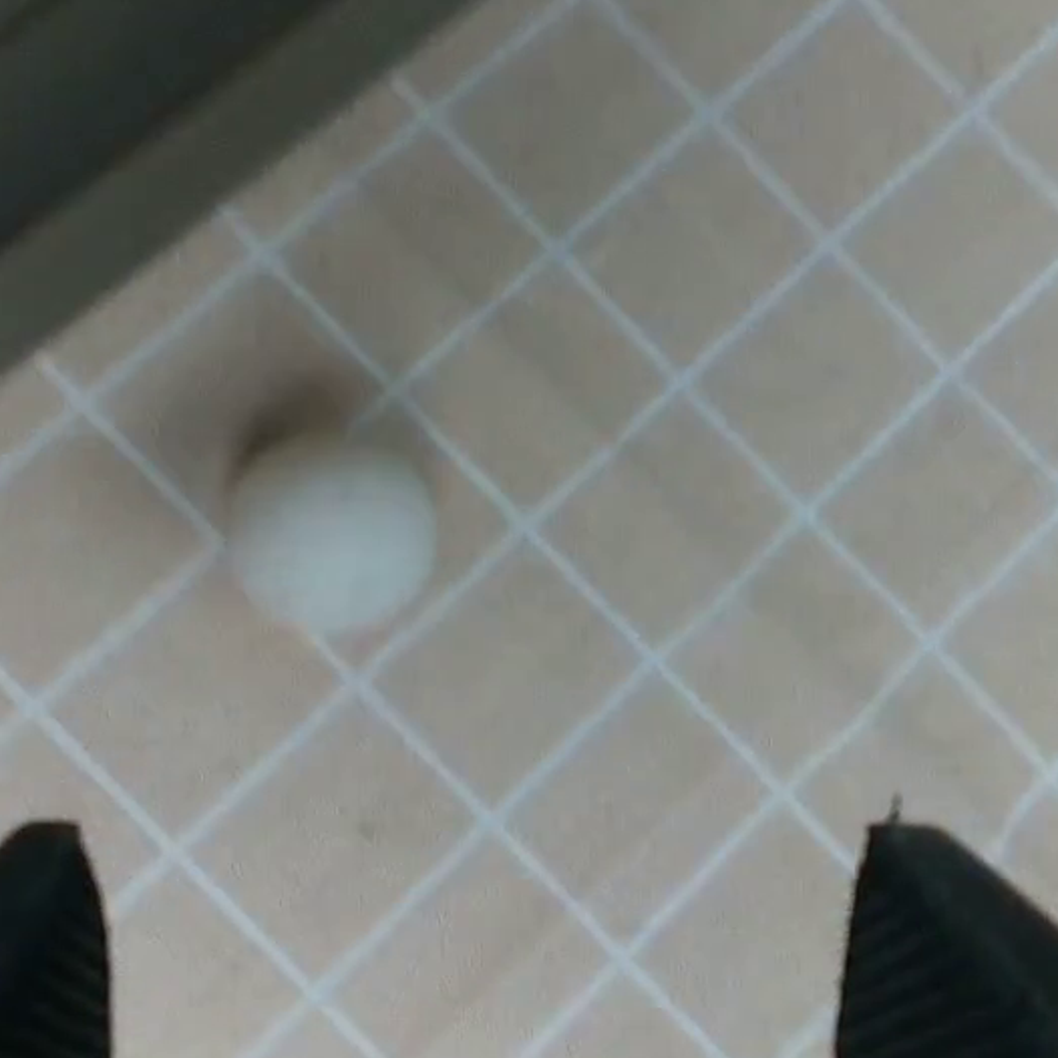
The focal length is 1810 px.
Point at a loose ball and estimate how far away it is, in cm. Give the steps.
Pixel: (334, 532)
Edges: (228, 535), (435, 535)
Apparent span = 435 - 228 = 207 px
Real span: about 3.8 cm
Distance = focal length * real span / apparent span = 1810 * 3.8 / 207 = 33.2 cm
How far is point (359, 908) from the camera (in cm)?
35.2
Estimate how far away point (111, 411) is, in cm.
35.5
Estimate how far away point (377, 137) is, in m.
0.374
